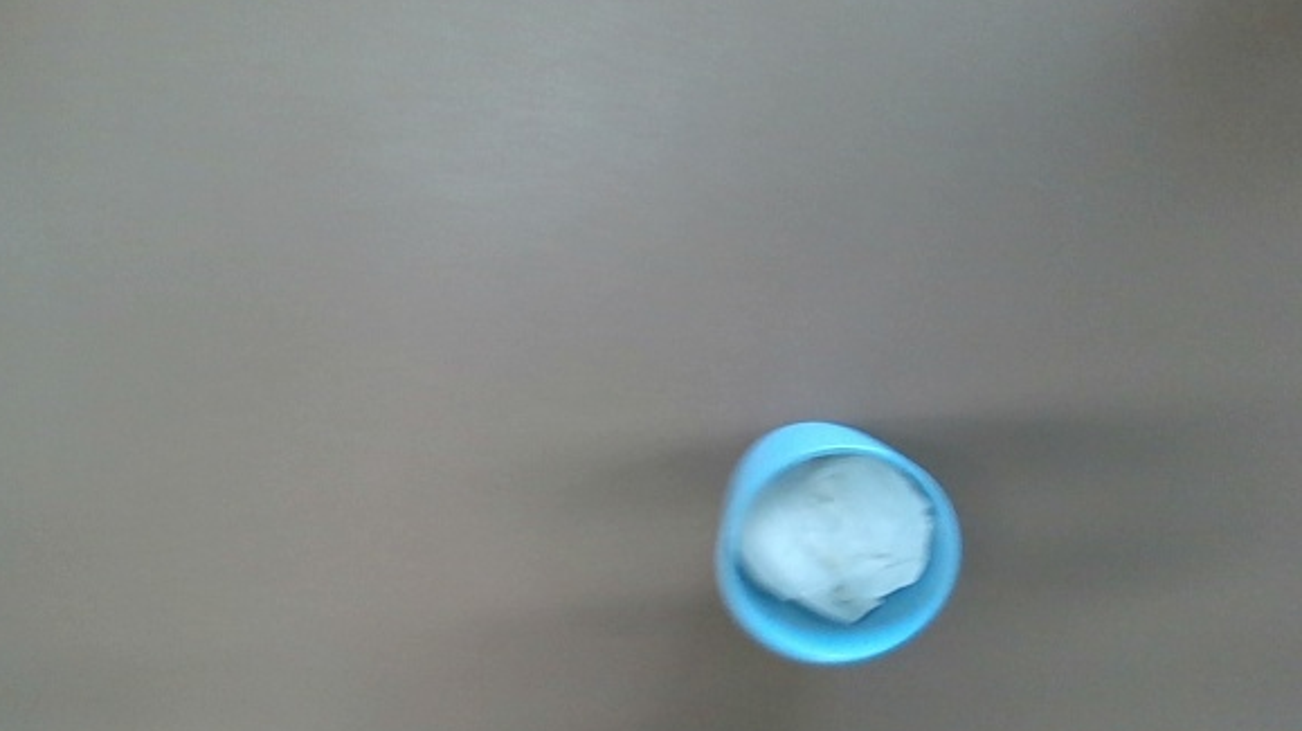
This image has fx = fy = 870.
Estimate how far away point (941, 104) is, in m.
0.345
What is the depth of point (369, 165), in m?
0.375
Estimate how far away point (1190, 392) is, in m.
0.364
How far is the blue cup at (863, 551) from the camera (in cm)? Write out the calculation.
Physical size ≈ 8.7 cm
Endpoints: (723, 523), (959, 570)
Size in pixels = sqrt((959 - 723)^2 + (570 - 523)^2) = 241 px
Distance from the camera = focal length * physical size / size in pixels = 870 * 8.7 / 241 = 31.4 cm
